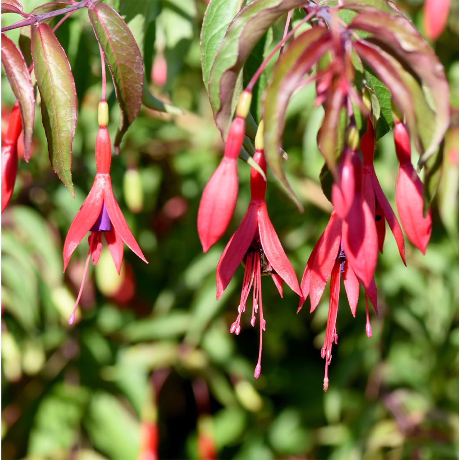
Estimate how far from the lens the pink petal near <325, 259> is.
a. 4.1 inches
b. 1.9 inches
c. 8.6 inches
c. 8.6 inches
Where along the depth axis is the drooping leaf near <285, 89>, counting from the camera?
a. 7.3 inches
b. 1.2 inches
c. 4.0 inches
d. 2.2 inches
a. 7.3 inches
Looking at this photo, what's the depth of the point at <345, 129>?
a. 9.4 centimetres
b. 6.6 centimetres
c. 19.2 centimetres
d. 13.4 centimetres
c. 19.2 centimetres
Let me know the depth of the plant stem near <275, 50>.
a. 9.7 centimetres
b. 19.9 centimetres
b. 19.9 centimetres
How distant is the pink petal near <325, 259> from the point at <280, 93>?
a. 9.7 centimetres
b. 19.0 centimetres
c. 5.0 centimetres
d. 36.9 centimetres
c. 5.0 centimetres
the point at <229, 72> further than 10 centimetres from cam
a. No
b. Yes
b. Yes
